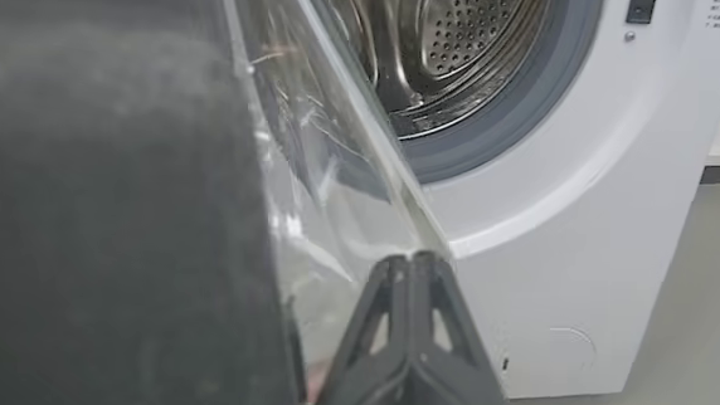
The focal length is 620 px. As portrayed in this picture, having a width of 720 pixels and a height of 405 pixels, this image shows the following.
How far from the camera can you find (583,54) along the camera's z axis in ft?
1.718

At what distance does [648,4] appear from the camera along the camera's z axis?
501 mm

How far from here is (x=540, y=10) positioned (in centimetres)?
53.5

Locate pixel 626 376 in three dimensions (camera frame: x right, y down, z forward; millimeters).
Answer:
(317, 209, 706)

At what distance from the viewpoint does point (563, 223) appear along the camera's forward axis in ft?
1.925

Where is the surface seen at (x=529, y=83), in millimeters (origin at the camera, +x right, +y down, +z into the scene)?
(149, -105, 542)

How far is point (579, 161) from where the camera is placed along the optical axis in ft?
1.872

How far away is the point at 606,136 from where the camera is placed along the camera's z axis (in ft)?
1.833

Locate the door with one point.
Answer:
[1,239]

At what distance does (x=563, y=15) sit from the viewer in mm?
513

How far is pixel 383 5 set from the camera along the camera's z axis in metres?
0.871
